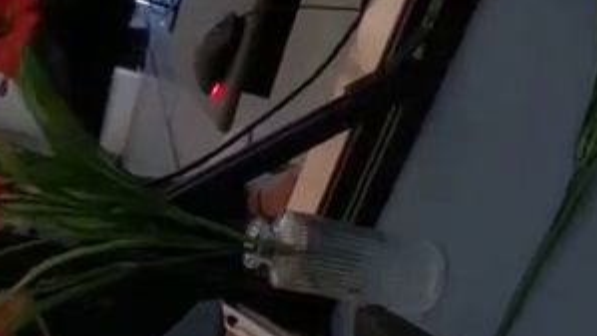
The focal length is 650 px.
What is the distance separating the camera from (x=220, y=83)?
2.780 ft

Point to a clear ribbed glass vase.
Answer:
(344,263)

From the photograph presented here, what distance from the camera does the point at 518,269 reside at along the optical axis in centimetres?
38.8

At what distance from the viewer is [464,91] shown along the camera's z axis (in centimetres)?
47.9

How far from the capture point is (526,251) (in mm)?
385

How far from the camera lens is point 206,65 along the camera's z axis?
88.0 cm

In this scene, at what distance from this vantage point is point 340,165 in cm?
58.6

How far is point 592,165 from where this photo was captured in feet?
1.17

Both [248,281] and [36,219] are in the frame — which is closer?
[36,219]

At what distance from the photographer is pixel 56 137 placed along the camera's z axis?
1.118 feet

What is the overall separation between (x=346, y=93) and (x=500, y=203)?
15.0cm

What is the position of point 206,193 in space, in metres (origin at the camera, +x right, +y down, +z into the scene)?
(-0.071, 0.019, 0.494)

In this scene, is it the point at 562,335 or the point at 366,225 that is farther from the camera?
the point at 366,225

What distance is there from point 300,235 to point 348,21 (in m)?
0.34

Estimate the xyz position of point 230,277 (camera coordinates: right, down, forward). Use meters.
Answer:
(-0.057, 0.091, 0.535)

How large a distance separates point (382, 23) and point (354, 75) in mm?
60

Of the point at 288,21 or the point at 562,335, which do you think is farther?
the point at 288,21

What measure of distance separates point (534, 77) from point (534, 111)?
23mm
